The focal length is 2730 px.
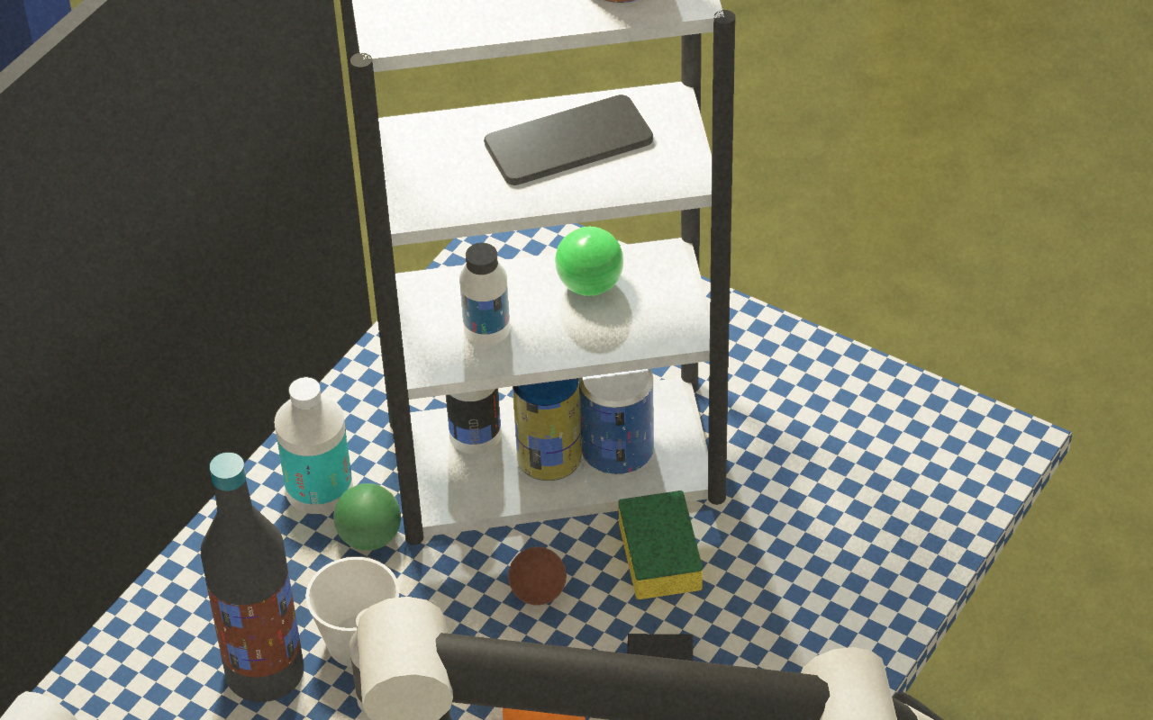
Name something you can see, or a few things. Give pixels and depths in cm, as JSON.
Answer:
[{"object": "ball", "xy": [537, 576], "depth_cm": 262.7}, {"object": "bottle", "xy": [484, 296], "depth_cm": 255.7}]

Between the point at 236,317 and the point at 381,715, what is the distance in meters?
1.068

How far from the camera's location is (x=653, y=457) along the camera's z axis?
277.3cm

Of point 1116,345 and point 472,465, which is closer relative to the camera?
point 472,465

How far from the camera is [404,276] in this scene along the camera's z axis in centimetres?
267.2

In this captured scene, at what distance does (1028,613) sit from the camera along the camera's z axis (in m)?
3.448

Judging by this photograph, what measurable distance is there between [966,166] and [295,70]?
132.9 cm

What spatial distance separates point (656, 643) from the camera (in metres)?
2.600

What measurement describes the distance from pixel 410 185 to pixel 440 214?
4.7cm

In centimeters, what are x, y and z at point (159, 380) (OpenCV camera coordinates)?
(-46.2, 2.2, 302.5)

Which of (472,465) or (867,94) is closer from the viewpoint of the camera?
(472,465)

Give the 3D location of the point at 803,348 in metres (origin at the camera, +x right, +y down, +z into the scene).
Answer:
(0.240, -0.012, 2.891)

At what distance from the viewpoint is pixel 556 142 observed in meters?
2.484

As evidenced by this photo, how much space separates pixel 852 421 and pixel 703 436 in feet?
0.522

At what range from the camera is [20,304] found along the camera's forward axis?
2736mm

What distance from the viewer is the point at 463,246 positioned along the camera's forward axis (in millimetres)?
3011

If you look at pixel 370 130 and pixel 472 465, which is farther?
pixel 472 465

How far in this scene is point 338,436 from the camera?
269.3 centimetres
